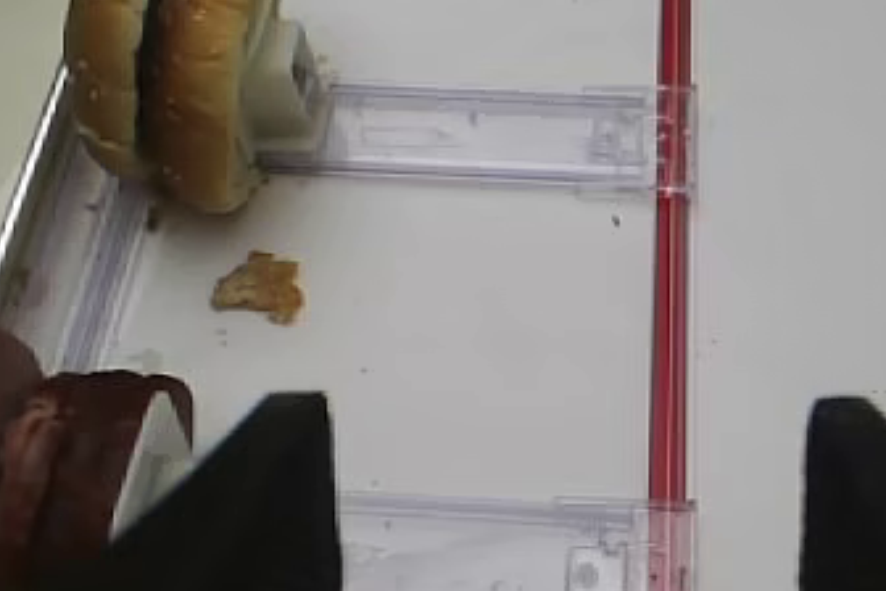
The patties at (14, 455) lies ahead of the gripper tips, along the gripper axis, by 13.9 centimetres.
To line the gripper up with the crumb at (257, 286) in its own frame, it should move 8.9 centimetres left and 10.2 centimetres down.
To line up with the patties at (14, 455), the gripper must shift left.
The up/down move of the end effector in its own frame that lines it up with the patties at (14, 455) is 9.4 centimetres down.
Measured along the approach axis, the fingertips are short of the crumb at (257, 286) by 23.2 centimetres.
